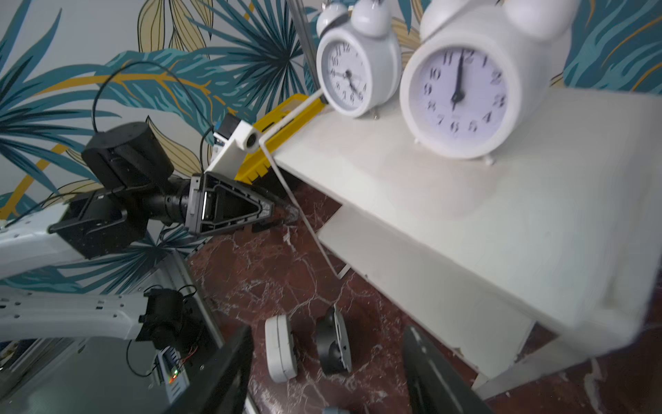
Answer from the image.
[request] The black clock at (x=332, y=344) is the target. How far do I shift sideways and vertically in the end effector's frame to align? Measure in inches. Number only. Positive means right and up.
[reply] [0.4, -10.2]
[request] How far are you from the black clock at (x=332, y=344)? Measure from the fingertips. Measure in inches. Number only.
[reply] 12.3
